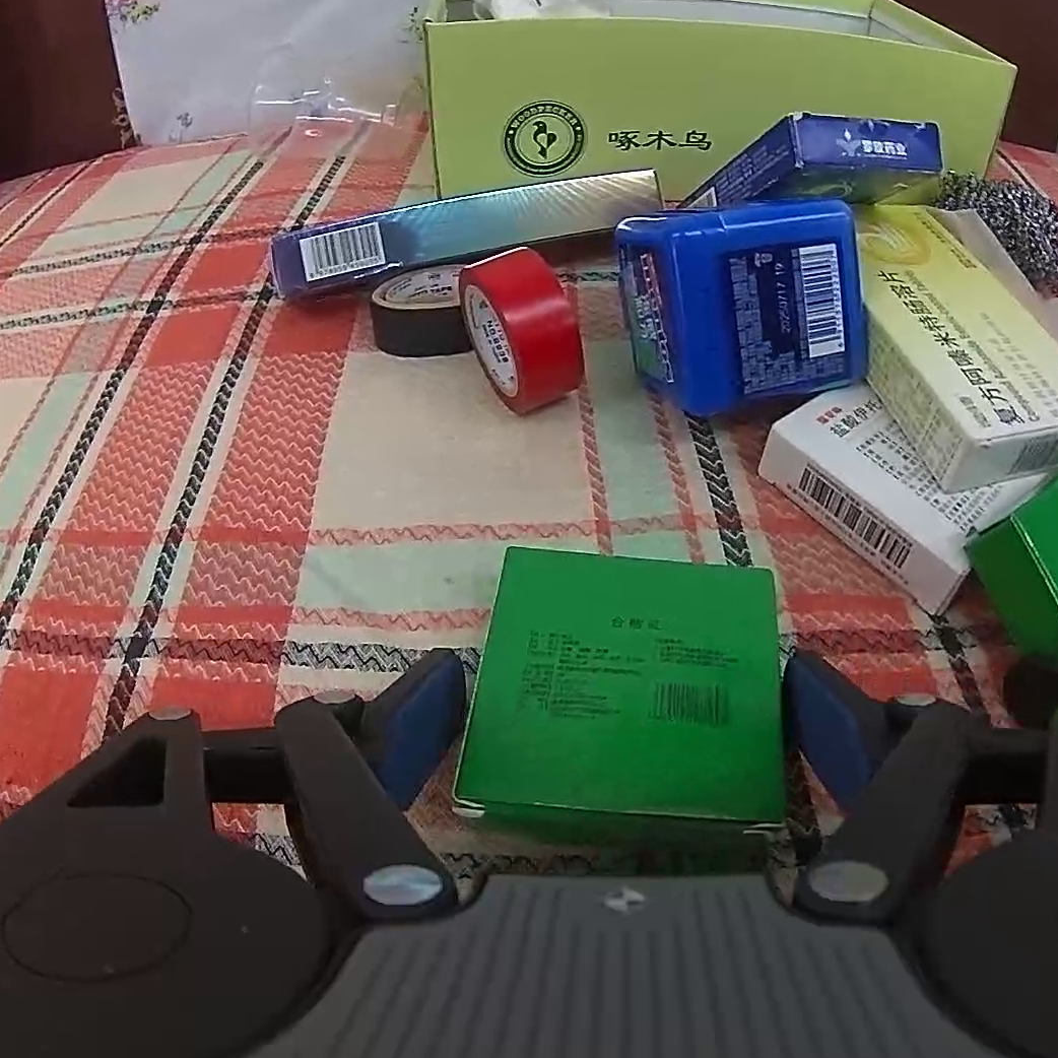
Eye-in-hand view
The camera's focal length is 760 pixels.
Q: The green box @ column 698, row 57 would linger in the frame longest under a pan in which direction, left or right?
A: right
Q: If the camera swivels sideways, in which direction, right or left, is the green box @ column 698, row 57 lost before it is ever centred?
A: left
